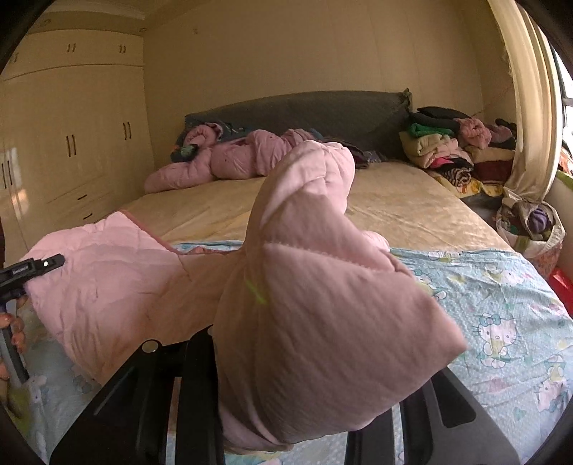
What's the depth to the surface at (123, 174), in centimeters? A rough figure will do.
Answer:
193
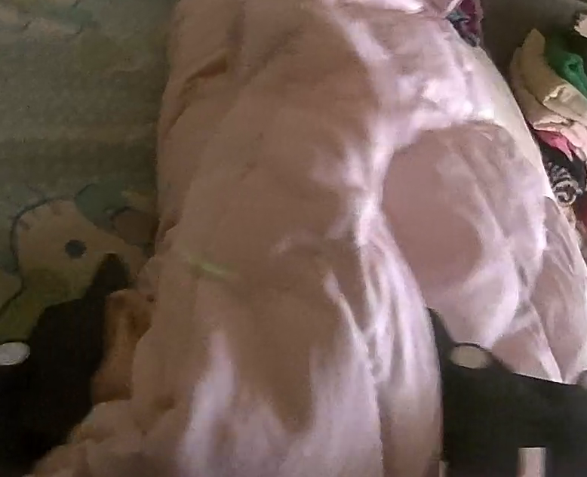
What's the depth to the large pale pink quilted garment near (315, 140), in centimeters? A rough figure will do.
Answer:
11
